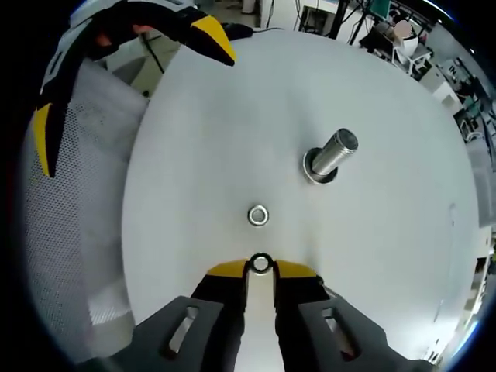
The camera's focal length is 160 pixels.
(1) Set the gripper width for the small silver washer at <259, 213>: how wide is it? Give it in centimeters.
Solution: 1.8 centimeters
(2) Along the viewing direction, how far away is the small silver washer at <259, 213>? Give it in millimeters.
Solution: 148 millimeters
